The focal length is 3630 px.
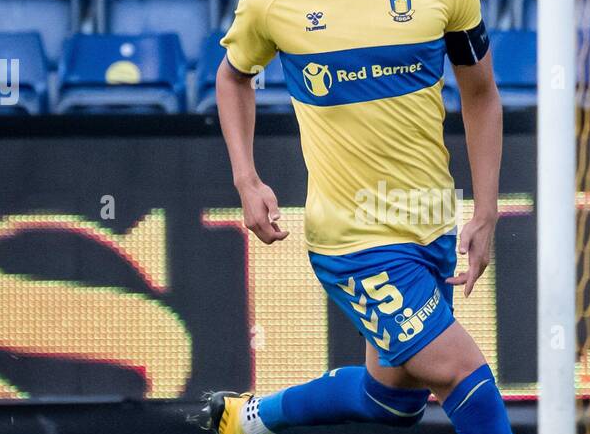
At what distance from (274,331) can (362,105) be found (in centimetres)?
636

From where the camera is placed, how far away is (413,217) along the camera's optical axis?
8496 mm

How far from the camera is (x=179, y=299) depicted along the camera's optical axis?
1485 cm

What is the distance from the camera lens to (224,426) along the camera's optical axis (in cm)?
983

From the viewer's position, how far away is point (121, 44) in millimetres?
17701

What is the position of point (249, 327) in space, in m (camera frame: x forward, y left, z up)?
(14.85, 0.19, -0.45)

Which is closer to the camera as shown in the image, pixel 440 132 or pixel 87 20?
pixel 440 132

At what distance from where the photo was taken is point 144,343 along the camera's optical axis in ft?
48.9

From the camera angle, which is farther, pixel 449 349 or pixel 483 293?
pixel 483 293

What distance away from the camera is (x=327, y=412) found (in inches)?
369

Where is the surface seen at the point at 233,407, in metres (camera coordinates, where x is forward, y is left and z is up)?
(9.79, 0.17, -0.51)

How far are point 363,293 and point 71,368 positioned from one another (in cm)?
666

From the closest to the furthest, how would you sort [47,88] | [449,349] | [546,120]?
[449,349] < [546,120] < [47,88]

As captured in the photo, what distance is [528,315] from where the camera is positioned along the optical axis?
14.9 m

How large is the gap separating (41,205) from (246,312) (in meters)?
0.95

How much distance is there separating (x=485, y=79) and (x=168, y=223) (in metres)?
6.15

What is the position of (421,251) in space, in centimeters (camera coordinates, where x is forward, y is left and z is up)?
(846, -29, -8)

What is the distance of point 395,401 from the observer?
904 cm

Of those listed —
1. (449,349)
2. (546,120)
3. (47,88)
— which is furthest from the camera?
(47,88)

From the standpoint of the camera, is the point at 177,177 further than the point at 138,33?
No

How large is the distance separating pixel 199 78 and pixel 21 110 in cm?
110

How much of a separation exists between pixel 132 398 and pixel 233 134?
609cm

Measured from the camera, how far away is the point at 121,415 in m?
15.0
